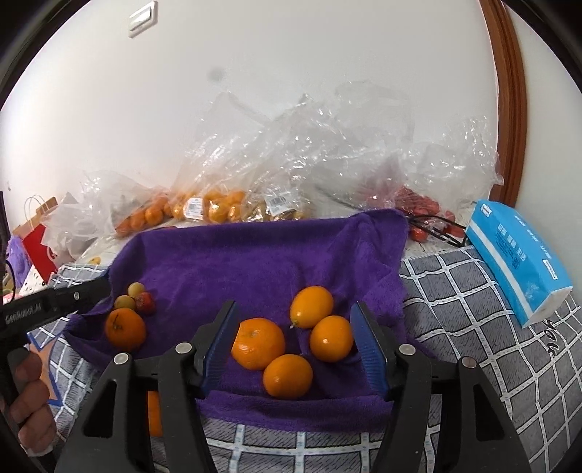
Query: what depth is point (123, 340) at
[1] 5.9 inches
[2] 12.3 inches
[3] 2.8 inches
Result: 1
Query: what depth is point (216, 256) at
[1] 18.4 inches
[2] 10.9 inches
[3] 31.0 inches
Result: 2
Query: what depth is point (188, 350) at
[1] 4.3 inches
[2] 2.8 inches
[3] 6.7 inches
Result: 2
